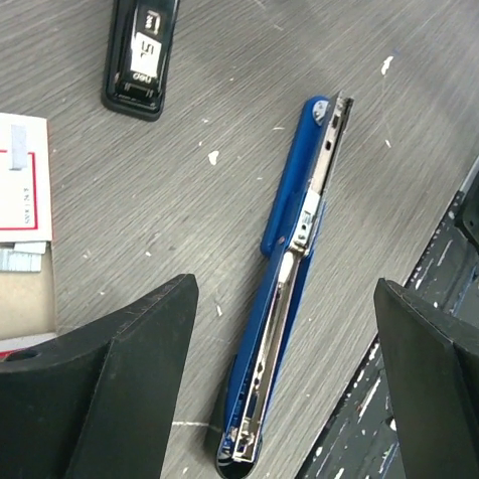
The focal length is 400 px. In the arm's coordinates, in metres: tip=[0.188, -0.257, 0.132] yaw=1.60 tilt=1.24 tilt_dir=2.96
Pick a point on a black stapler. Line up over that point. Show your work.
Black stapler: pixel (143, 20)
Where the gripper would land: (187, 313)
Gap right in the image ~ -0.057 m
Gap up in the image ~ 0.149 m
Image right, in the arm's axes = (cos(yaw), sin(yaw)) = (cos(1.60), sin(1.60)) = (-0.029, 1.000)
Image up, in the arm's axes = (-sin(yaw), cos(yaw)) = (-1.000, -0.029)
Move = gap right * image right + gap up * image up = -0.057 * (-0.029, 1.000) + 0.149 * (-1.000, -0.029) = (-0.147, -0.061) m
Target = tip + move = (0.188, -0.257) + (-0.147, -0.061) = (0.041, -0.318) m
Distance to move = sqrt((-0.147)**2 + (-0.061)**2) = 0.159 m
Lined up before moving (within 0.02 m)? 0.159 >= 0.02, so no
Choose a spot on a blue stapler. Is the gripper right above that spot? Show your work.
Blue stapler: pixel (291, 232)
Where the gripper would land: (187, 313)
Gap right in the image ~ 0.057 m
Gap up in the image ~ 0.054 m
Image right, in the arm's axes = (cos(yaw), sin(yaw)) = (cos(1.60), sin(1.60)) = (-0.029, 1.000)
Image up, in the arm's axes = (-sin(yaw), cos(yaw)) = (-1.000, -0.029)
Move = gap right * image right + gap up * image up = 0.057 * (-0.029, 1.000) + 0.054 * (-1.000, -0.029) = (-0.056, 0.055) m
Target = tip + move = (0.188, -0.257) + (-0.056, 0.055) = (0.132, -0.202) m
Distance to move = sqrt((-0.056)**2 + 0.055**2) = 0.078 m
Lined up (within 0.02 m)? 0.078 >= 0.02, so no
